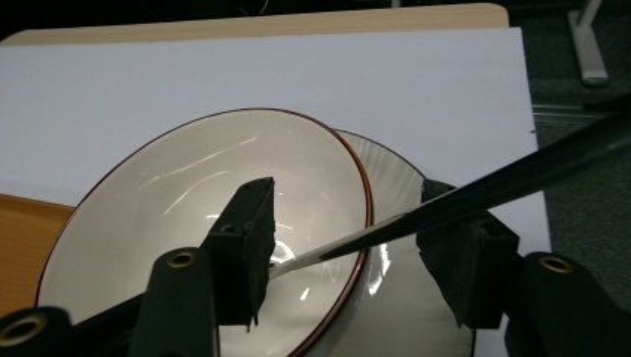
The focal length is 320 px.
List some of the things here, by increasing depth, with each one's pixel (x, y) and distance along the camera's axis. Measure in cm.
- white bowl: [167, 195], 14.7 cm
- white paper sheet: [457, 104], 22.2 cm

